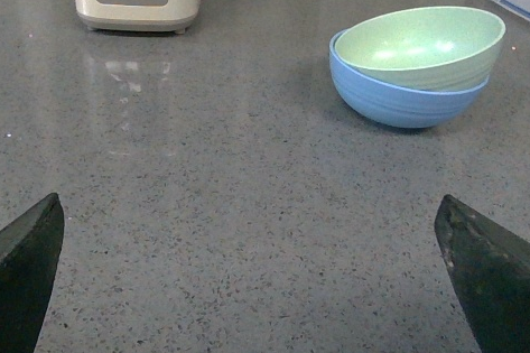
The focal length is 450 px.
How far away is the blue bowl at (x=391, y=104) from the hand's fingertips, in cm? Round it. 30
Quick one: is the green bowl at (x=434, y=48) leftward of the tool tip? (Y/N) N
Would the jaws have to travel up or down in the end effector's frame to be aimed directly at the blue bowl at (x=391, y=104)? down
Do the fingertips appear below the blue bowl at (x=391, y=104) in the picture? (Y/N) Y
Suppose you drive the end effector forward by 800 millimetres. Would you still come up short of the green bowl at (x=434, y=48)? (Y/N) N
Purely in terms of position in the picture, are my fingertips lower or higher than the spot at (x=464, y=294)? higher
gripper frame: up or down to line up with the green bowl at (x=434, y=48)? down
